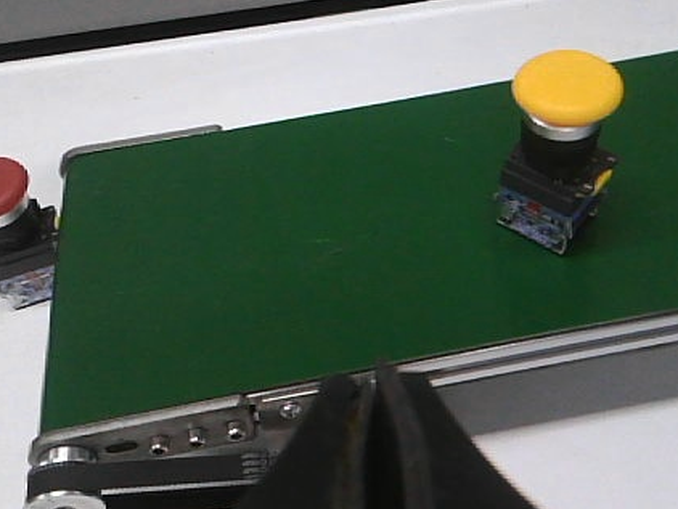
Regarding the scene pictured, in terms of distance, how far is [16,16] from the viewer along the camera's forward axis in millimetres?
545

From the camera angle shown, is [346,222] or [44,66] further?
[44,66]

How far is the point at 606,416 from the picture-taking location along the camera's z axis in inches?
13.76

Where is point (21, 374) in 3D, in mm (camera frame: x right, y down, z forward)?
(-155, 59, 396)

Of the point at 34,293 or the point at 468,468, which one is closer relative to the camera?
the point at 468,468

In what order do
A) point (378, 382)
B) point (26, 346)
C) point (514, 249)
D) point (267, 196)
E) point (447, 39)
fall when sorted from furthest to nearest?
point (447, 39), point (26, 346), point (267, 196), point (514, 249), point (378, 382)

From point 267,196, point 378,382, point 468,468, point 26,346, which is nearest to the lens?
point 468,468

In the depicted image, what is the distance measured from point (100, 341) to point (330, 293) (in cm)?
9.3

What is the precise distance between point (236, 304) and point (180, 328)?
0.079ft

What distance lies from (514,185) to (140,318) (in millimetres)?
160

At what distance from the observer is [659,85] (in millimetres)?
383

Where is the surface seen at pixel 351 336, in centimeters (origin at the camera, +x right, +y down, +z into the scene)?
(0.5, 3.2, 31.0)

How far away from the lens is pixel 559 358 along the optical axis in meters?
0.310

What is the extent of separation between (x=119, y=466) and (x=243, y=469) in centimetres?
4.4

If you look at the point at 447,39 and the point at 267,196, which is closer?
the point at 267,196

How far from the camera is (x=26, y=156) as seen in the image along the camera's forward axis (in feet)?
1.626

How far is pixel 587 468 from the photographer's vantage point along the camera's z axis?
336 mm

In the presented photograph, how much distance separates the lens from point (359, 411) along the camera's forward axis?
10.5 centimetres

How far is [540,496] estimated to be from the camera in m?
0.330

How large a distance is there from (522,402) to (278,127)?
6.93 inches

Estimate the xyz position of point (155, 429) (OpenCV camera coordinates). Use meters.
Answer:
(-0.068, 0.065, 0.296)

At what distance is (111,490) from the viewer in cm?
28.4

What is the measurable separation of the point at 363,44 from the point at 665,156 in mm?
248
